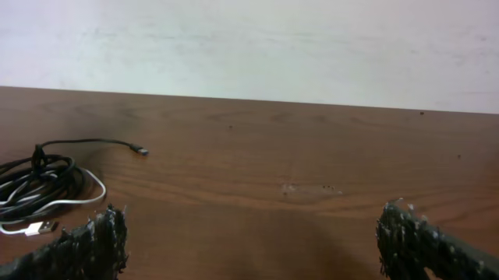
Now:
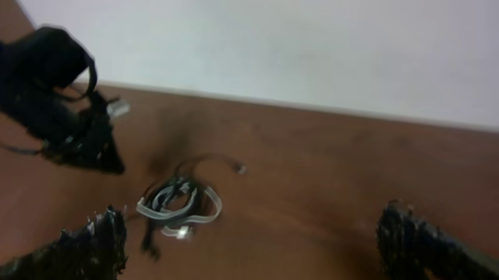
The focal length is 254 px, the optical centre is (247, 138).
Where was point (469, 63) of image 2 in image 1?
[364, 41]
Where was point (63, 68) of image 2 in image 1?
moved
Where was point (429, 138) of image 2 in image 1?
[343, 115]
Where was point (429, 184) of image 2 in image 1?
[351, 148]
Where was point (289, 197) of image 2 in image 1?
[202, 172]
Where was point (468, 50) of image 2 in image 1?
[360, 28]
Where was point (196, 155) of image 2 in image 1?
[80, 142]
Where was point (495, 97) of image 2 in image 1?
[388, 75]
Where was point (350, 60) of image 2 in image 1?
[262, 39]
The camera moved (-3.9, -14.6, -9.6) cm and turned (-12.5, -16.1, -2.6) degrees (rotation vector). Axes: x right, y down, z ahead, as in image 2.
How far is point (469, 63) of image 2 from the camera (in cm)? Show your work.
Match in image 1: (364, 41)
Lens distortion: small
Corrected for the turn = (364, 41) rotated by (12.5, 16.1, 2.6) degrees = (500, -52)
Parallax in y = -52 - 63 = -115 px
Pixels from centre = -52 - 138 = -190 px
Depth = (focal length × move down - pixels from centre × move ahead) / parallax = (254 × (-14.6) - (-190) × (-9.6)) / (-115) = (-3708.4 - 1824) / (-115) = -5532.4 / (-115) = 48.1 cm
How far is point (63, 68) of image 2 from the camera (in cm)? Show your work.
Match in image 1: it moved, so can't triangulate
Depth by eye ≈ 33.8 cm
